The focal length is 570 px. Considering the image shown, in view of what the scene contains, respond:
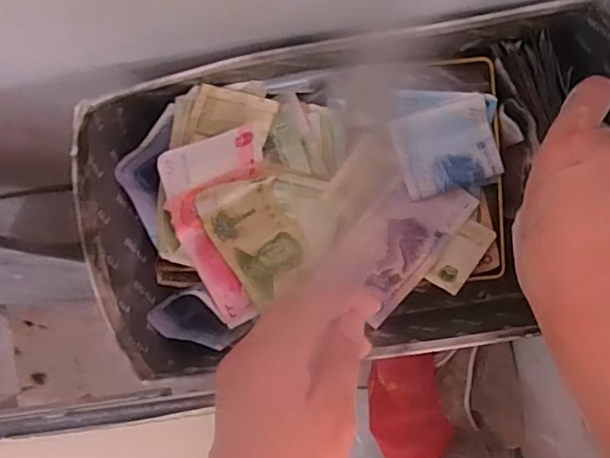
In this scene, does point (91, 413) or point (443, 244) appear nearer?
point (443, 244)

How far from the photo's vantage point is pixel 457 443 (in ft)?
3.400

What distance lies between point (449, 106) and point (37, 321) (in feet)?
3.504

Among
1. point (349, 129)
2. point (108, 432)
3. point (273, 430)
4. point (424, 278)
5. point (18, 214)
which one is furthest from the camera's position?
point (18, 214)

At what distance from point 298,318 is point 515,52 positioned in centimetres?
24.7

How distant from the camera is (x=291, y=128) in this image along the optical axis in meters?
0.457

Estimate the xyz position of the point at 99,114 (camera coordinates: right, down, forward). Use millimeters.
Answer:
(-136, -76, 408)

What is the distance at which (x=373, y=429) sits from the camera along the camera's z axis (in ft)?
3.233

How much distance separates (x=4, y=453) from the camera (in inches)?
30.13

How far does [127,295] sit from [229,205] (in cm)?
9.7

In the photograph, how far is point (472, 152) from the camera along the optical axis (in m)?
0.408

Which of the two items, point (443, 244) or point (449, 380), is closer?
point (443, 244)

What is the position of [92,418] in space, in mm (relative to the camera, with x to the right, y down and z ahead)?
(-285, 257, 792)

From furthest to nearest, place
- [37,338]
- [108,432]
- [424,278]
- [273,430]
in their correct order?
1. [37,338]
2. [108,432]
3. [424,278]
4. [273,430]

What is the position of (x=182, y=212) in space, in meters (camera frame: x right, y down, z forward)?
(-0.087, -0.011, 0.424)

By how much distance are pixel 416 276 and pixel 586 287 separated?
0.154 metres

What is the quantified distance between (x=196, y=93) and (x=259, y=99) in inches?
1.78

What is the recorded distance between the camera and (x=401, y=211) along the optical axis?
16.57 inches

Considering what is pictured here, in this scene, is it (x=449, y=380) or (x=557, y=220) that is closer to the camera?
(x=557, y=220)

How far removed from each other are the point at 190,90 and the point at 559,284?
0.275 m

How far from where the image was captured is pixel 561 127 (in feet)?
1.006

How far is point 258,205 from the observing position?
0.457 meters

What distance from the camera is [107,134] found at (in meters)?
0.421
